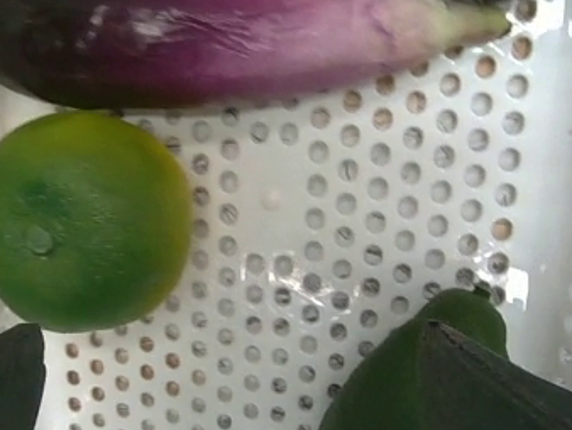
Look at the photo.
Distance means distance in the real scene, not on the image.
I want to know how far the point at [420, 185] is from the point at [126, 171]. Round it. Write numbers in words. Ten centimetres
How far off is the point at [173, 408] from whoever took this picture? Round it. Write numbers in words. Twenty-six centimetres
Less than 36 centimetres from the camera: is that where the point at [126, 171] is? Yes
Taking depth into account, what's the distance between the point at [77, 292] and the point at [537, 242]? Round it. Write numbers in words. Fifteen centimetres
